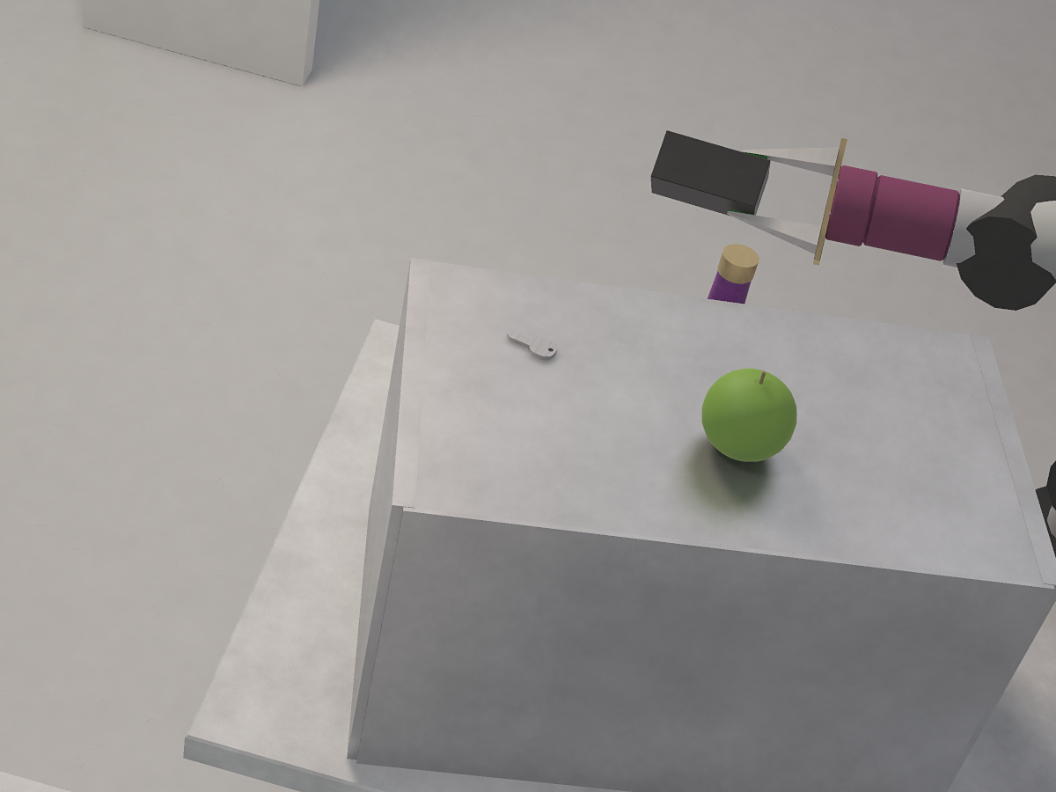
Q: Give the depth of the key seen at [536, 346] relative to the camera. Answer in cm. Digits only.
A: 131
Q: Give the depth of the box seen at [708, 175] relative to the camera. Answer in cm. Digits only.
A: 169
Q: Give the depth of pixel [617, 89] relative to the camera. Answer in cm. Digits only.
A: 369
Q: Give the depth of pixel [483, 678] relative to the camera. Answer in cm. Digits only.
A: 129
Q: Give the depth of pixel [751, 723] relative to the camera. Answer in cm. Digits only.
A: 133
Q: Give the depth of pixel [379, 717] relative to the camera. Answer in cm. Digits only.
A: 132
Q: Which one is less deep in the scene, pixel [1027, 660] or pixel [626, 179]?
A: pixel [1027, 660]
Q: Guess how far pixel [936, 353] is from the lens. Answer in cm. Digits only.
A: 140
